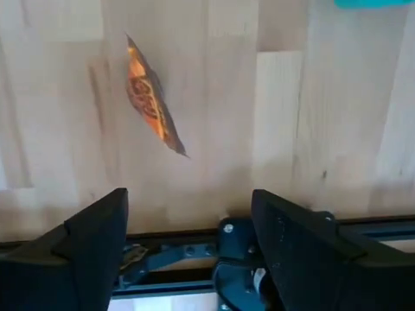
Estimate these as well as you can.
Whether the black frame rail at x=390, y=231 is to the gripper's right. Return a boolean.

True

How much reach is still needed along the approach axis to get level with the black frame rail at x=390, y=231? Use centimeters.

The black frame rail at x=390, y=231 is 17.1cm ahead.

